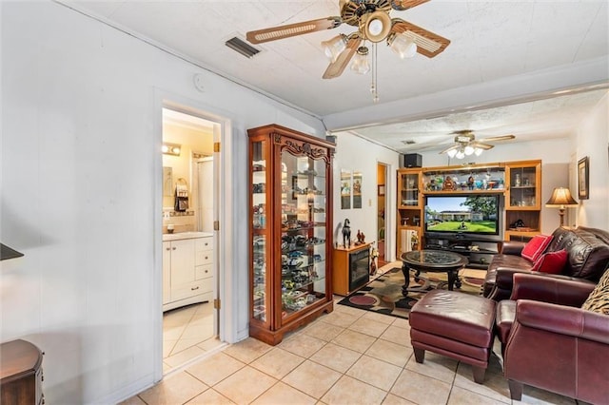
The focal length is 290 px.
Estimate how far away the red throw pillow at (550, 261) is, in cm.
281.6
